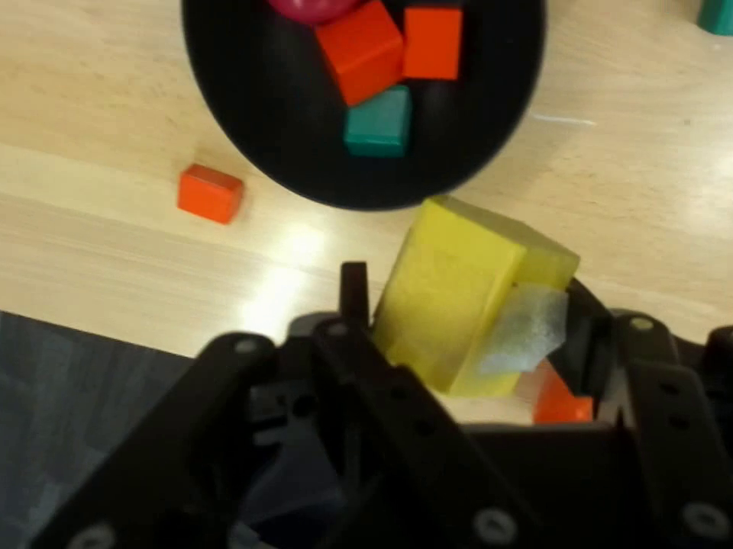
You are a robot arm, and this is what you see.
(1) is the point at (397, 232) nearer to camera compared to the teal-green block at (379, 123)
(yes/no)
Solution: no
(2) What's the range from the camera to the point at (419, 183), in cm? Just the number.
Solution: 30.5
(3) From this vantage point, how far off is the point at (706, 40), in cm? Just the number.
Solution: 29.3
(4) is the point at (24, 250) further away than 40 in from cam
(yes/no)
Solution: no
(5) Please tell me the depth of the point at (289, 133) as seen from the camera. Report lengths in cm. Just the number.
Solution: 32.3
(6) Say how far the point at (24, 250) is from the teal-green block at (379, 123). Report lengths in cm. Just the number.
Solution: 32.6
